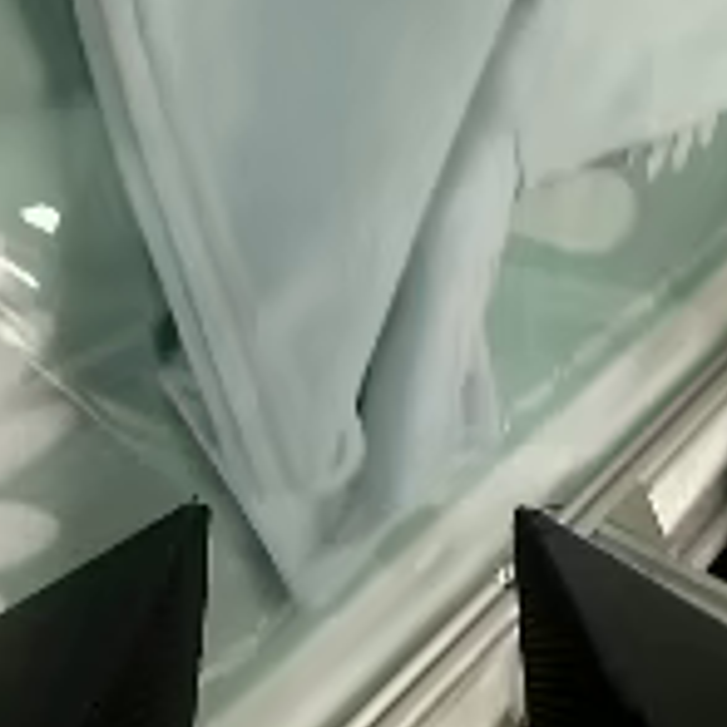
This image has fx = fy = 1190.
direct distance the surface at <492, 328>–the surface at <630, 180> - 0.076m.
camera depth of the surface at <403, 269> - 0.288m.
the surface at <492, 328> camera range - 0.338m.
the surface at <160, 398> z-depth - 0.236m.
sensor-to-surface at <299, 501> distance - 0.290m.
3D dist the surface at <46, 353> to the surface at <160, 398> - 0.033m.
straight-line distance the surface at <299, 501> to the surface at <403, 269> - 0.062m.
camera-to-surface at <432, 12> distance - 0.257m.
